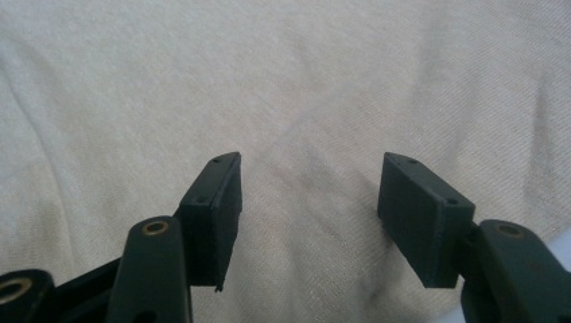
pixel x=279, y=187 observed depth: 5.4 in
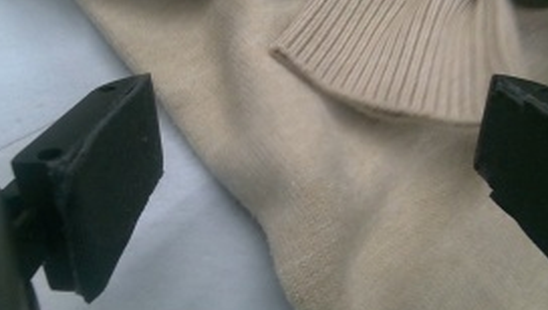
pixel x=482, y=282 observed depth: 5.0 in
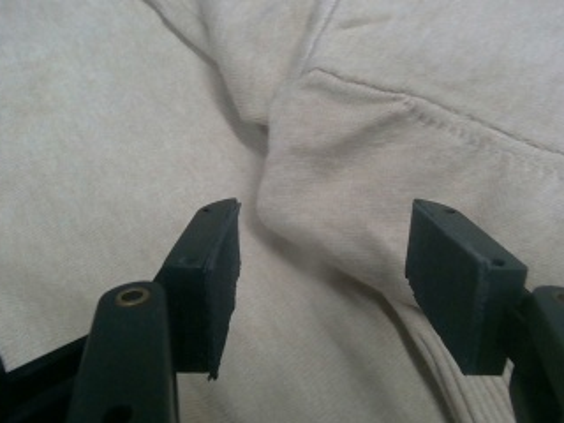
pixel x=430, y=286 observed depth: 3.4 in
